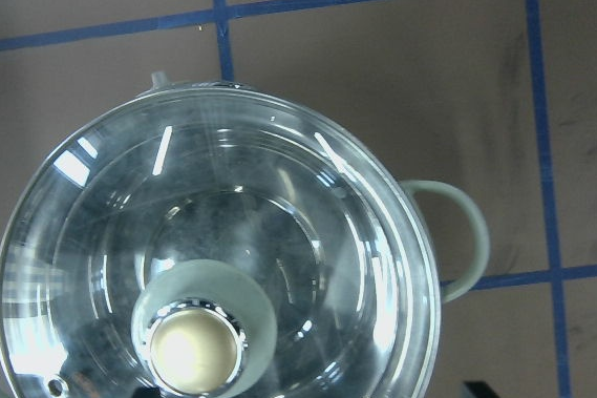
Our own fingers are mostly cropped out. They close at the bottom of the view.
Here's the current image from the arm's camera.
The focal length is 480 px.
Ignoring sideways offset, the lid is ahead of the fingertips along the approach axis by 196 mm.
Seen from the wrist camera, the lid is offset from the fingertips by 55 mm left.
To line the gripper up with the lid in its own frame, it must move 17 mm up.
